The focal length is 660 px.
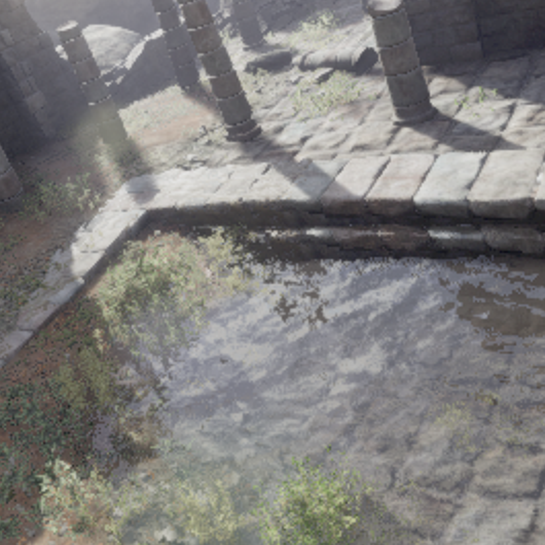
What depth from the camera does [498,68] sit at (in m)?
12.9

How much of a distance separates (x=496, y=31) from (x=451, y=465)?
32.2ft

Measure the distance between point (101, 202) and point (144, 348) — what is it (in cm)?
462

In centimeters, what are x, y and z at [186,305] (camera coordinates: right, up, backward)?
(-131, -47, -969)

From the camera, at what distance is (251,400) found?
25.3 feet

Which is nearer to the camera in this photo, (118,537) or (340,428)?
(118,537)

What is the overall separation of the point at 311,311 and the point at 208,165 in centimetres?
538

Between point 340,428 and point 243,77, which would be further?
point 243,77

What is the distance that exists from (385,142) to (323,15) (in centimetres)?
901

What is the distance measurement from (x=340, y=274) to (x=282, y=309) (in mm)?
937

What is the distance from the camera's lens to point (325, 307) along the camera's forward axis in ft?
28.7

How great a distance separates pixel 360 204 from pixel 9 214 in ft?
23.5

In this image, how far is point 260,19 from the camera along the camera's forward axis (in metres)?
22.1

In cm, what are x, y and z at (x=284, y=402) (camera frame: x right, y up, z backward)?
(7, -140, -756)

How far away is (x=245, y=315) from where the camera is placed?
29.8 feet

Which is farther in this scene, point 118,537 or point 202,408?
point 202,408

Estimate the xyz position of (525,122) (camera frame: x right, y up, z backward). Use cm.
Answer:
(367, 231, -1081)

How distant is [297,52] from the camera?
1822 cm

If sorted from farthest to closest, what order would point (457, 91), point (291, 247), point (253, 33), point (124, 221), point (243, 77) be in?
point (253, 33) → point (243, 77) → point (457, 91) → point (124, 221) → point (291, 247)

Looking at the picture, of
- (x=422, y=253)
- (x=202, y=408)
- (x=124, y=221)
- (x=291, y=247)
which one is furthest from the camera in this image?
(x=124, y=221)

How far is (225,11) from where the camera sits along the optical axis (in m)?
23.9

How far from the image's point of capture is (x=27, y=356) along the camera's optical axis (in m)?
9.16

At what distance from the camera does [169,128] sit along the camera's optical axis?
50.4ft
